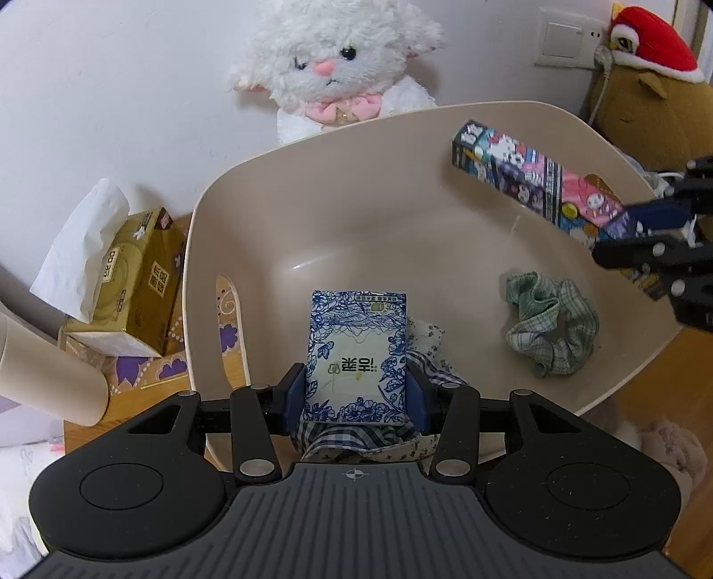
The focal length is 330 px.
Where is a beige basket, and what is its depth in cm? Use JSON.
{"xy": [365, 205], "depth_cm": 26.2}
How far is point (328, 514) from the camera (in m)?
0.05
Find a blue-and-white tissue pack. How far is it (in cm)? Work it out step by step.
Pixel: (357, 330)
Endpoints: (354, 422), (358, 292)
Apparent size = sqrt((358 - 354)^2 + (422 - 292)^2) = 130 px
Real size ≈ 5.4 cm
Depth = focal length * real size / apparent size = 330 * 5.4 / 130 = 13.7 cm
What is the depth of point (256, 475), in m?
0.06
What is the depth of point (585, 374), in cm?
19.5
